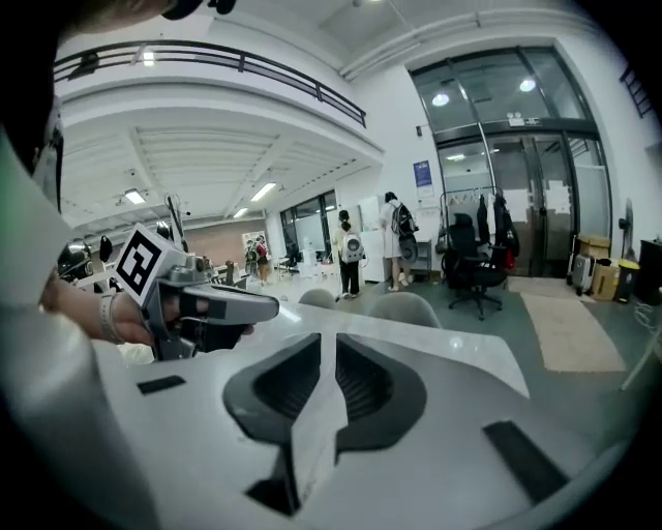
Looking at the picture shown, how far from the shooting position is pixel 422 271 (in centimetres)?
276.2

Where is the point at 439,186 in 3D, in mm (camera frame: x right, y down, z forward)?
(1984, -1304, 2359)

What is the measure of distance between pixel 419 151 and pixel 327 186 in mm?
2434

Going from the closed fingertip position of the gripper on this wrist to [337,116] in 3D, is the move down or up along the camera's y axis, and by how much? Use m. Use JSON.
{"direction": "up", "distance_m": 2.078}

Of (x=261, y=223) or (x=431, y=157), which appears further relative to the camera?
(x=261, y=223)

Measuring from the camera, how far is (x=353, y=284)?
268.3cm

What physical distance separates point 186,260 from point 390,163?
3591 mm

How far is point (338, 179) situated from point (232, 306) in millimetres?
4126

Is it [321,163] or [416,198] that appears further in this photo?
[321,163]

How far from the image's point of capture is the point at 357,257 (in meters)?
2.464

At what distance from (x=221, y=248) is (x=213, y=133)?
4268 millimetres

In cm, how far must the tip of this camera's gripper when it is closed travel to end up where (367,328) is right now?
52.5

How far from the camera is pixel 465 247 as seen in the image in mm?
1610

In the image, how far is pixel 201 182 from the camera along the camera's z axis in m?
2.436

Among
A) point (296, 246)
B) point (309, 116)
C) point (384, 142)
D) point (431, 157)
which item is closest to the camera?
point (309, 116)

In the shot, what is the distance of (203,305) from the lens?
126 mm

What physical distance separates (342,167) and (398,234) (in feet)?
7.851

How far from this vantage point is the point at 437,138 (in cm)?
220.8

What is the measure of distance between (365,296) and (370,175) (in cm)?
256.8

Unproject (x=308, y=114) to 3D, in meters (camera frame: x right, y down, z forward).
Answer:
(-0.271, -1.799, 1.525)

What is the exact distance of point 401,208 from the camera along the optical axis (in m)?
2.215

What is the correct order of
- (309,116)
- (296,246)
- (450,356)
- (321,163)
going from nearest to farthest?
(450,356)
(309,116)
(321,163)
(296,246)

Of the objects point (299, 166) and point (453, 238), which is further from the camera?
point (299, 166)

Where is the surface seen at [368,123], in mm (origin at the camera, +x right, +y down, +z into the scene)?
(864, -3039, 2815)

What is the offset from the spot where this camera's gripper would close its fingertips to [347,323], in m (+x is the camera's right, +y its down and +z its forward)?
(0.076, 0.219, 0.510)

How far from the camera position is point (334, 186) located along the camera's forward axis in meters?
3.884

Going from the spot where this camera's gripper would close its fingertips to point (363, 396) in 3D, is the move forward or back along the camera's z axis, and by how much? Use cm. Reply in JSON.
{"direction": "back", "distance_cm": 3.3}
